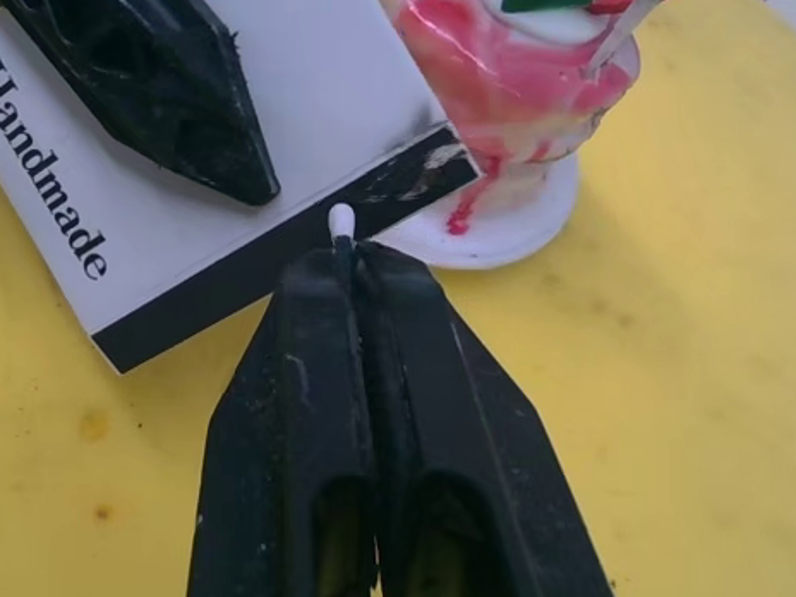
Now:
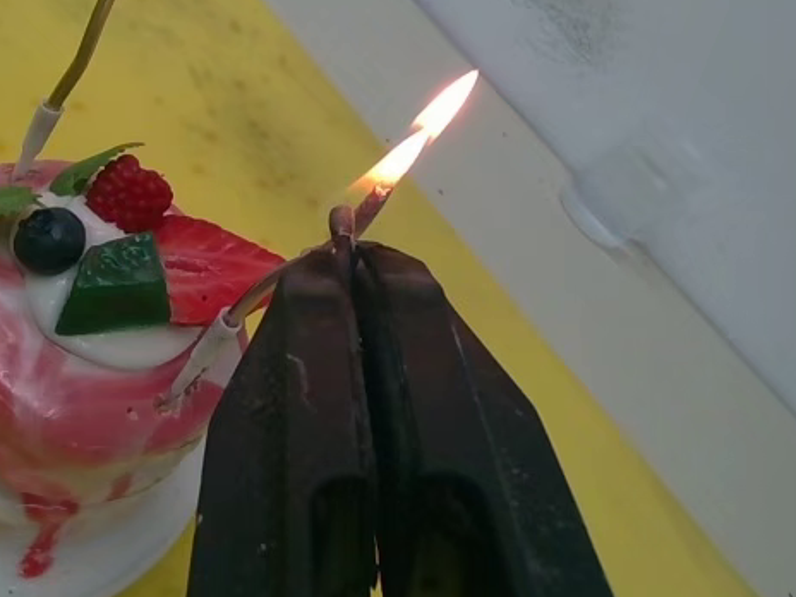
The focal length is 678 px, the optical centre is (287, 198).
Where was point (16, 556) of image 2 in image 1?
[443, 219]
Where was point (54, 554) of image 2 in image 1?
[469, 223]
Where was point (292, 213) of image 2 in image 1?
hidden
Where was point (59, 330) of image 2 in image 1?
[504, 8]
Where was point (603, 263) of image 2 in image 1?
out of view
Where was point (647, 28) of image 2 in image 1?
out of view
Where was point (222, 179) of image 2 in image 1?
out of view
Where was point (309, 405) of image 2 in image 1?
on the gripper
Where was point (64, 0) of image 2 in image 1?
out of view
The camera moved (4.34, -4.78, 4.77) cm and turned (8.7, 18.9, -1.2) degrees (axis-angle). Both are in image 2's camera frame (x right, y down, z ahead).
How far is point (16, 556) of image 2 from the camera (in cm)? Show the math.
Match in image 1: (443, 219)
Lens distortion: small
Without the rotation = (443, 219) rotated by (-8.7, -18.9, 1.2) degrees = (215, 324)
Shift in y = 324 - 556 = -232 px
Pixels from centre = 324 - 198 = 126 px
Depth = (focal length · move down - pixels from centre · move ahead) / shift = (678 · (-4.78) - 126 · 4.77) / (-232) = (-3240.84 - 601.02) / (-232) = -3841.86 / (-232) = 16.6 cm
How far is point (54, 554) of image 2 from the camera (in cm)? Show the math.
Match in image 1: (469, 223)
Lens distortion: small
Without the rotation = (469, 223) rotated by (-8.7, -18.9, 1.2) degrees = (240, 327)
Shift in y = 327 - 554 = -227 px
Pixels from centre = 327 - 198 = 129 px
Depth = (focal length · move down - pixels from centre · move ahead) / shift = (678 · (-4.78) - 129 · 4.77) / (-227) = (-3240.84 - 615.33) / (-227) = -3856.17 / (-227) = 17.0 cm
